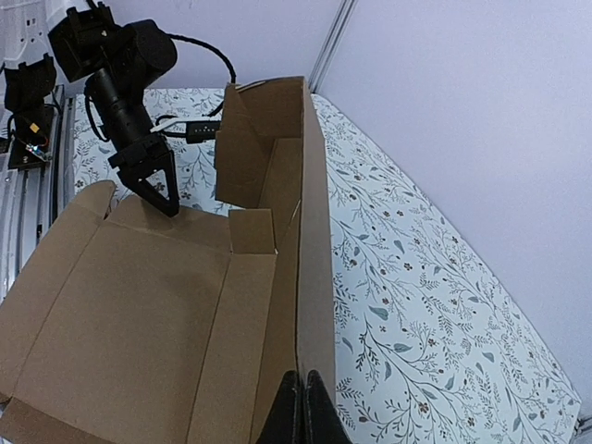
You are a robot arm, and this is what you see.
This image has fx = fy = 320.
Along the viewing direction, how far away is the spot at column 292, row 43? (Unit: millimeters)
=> 811
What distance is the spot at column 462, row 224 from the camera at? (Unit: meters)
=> 0.649
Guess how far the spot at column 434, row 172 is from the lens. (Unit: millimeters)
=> 690
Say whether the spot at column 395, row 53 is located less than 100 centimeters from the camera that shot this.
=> yes
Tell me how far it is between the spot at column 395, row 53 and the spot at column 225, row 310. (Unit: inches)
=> 28.4
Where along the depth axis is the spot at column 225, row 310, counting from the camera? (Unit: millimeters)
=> 338
